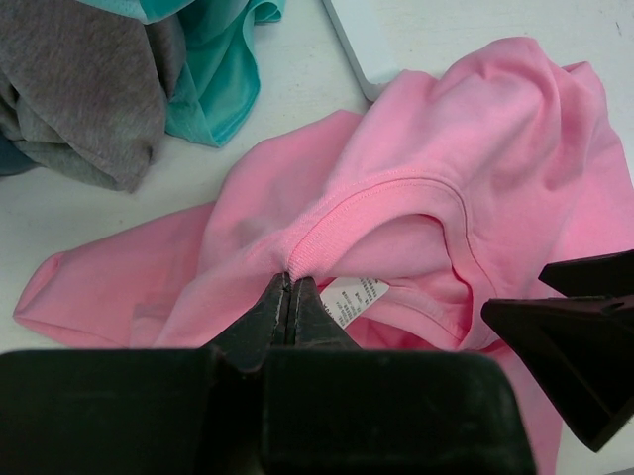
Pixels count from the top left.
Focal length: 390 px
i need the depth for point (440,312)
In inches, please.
~9.5 inches
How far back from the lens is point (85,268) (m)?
~0.266 meters
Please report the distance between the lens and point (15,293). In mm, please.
~277 millimeters
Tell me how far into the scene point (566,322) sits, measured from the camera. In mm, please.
~171 millimeters
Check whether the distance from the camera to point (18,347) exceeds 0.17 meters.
yep
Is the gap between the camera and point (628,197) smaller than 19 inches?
yep
